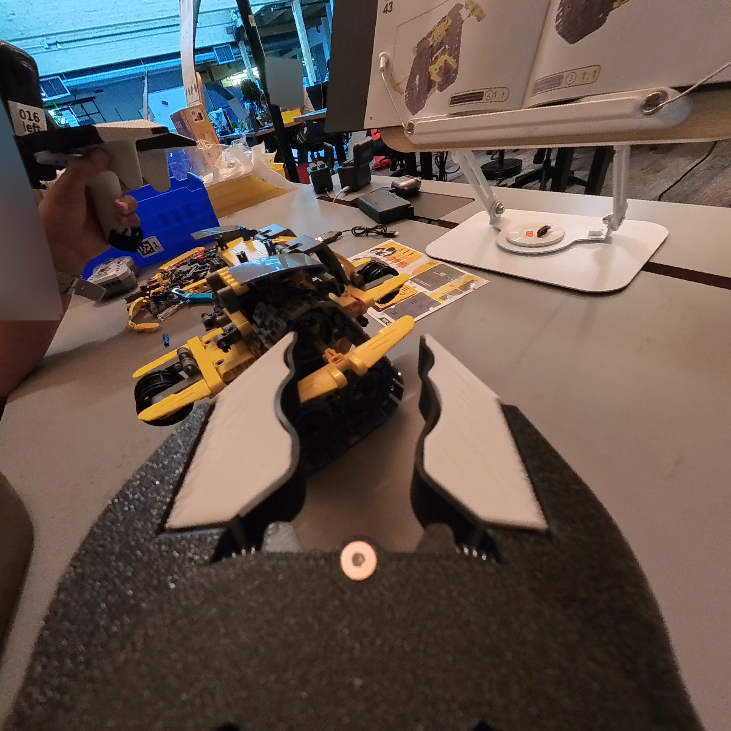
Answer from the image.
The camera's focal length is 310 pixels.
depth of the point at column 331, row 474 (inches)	8
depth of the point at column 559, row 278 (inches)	12
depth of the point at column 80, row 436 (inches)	11
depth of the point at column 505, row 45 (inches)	9
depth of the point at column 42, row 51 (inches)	173
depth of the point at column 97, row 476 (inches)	9
